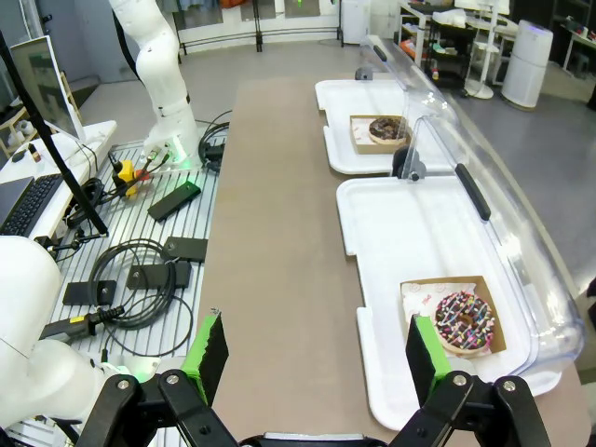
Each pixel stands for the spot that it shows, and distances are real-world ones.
- Estimate the distance that separates pixel 556,290 and pixel 379,19. Answer in a sentence.
- The distance is about 431 cm.
- How far from the camera would you say pixel 556,290 is? Tell me briefly.
- 29 cm, roughly.
- Using depth, how far is pixel 450,263 from pixel 232,130? Tell me briefly.
- Somewhere around 62 cm.
- Determine whether pixel 93,32 or pixel 459,14 is closer to the camera. Answer in a sentence.
- It looks like pixel 459,14 is nearer.
- Between pixel 93,32 and pixel 459,14, what's the distance? Tell me briefly.
- approx 414 cm
